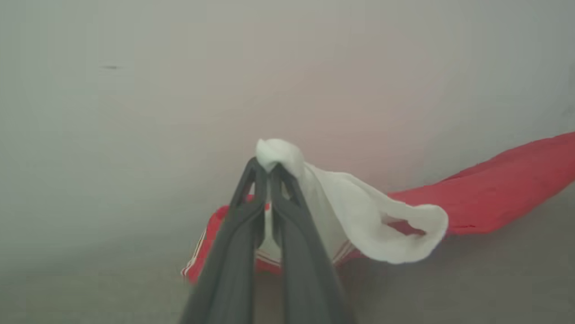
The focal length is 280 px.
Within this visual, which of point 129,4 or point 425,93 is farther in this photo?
point 425,93

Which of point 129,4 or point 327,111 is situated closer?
point 129,4

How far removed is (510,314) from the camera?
0.712 feet

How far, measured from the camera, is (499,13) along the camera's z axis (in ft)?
1.256

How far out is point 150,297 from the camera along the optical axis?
24.0cm

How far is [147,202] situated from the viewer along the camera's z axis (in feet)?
1.269

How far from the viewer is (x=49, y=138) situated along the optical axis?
0.315 m

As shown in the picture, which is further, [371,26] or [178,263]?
[371,26]

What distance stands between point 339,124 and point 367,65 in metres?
0.088

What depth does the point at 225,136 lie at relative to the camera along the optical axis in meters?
0.367

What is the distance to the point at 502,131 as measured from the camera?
498mm

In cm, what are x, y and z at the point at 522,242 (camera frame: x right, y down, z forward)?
(23.7, 8.1, 28.5)

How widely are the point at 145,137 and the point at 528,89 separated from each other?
24.03 inches

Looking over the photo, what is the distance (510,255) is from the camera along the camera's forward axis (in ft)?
0.888

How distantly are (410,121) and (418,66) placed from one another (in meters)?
0.085

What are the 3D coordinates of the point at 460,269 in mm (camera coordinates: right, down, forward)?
(156, 97, 258)

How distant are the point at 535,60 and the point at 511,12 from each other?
0.356 ft
